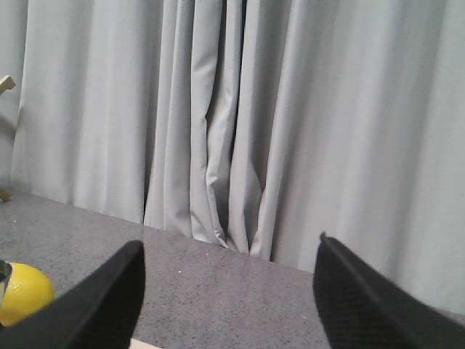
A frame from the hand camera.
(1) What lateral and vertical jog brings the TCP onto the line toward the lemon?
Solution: I'd say 21 centimeters to the left and 18 centimeters down.
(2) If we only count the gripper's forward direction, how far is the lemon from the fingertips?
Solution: The lemon: 21 centimeters.
